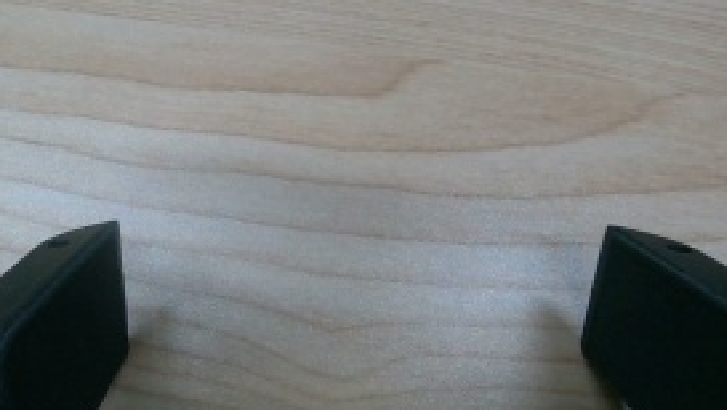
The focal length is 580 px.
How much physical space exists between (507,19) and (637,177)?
4.8cm

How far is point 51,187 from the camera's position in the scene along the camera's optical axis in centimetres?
11.2

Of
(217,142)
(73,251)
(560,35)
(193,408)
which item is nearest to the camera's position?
(73,251)

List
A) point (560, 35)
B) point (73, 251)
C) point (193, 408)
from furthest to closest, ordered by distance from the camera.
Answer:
point (560, 35)
point (193, 408)
point (73, 251)

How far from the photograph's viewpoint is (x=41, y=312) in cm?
6.1

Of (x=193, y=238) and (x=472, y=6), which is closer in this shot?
(x=193, y=238)

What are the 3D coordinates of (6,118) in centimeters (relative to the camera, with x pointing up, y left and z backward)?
(1.9, 7.8, -11.9)

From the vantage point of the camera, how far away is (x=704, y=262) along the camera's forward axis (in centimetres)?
8.1

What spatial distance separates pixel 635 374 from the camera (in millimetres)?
85

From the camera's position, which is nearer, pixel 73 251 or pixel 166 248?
pixel 73 251

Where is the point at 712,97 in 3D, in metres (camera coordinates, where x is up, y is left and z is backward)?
(0.024, -0.076, -0.138)

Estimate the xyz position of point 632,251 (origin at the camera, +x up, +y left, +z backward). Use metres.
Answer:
(-0.007, -0.037, -0.085)

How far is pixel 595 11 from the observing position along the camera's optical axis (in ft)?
0.487

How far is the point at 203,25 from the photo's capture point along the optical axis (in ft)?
0.447

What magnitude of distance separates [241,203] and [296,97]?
2.9 cm

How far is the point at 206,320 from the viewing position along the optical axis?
10.3cm

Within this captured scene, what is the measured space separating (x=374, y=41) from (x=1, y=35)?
0.088m

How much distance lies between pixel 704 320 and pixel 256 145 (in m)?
0.084

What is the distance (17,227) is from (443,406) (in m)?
0.088

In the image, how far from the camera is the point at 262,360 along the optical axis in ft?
0.331

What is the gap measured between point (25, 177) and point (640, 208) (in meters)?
0.126

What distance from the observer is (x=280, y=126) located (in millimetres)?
124
